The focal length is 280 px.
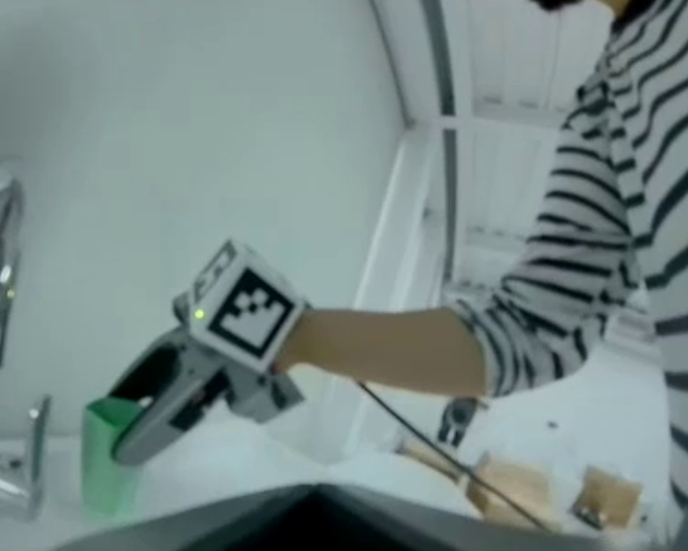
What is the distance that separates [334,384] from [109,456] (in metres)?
1.203

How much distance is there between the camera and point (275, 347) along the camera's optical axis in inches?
7.62

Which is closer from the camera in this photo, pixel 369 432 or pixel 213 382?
pixel 213 382

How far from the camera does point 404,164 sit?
1.647 m

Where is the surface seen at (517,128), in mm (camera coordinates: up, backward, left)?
(969, -1630, -1083)

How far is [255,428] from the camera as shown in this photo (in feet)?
1.584

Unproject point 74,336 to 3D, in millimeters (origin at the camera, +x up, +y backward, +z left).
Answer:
(-64, -284, 380)

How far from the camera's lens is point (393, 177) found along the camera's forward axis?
162.9 centimetres

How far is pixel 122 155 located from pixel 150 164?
0.049 m

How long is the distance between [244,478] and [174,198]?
1.617ft

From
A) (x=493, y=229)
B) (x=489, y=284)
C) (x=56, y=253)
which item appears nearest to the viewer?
(x=56, y=253)

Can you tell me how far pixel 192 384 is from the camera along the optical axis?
0.168m

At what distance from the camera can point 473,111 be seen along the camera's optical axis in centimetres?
172.0

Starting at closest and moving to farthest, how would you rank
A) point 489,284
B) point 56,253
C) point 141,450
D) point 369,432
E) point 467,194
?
point 141,450 → point 56,253 → point 369,432 → point 467,194 → point 489,284

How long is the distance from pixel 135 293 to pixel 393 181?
1.491m

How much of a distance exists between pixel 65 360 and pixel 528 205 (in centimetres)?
311.5

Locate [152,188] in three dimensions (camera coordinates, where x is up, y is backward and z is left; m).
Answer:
(0.155, -0.394, 0.299)

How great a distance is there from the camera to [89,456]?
0.130 metres

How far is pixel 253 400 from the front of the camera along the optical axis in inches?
7.71

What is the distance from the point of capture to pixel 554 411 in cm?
330.9

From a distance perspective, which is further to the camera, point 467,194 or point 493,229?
point 493,229

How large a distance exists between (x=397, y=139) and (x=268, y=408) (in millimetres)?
1729

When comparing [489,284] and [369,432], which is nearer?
[369,432]
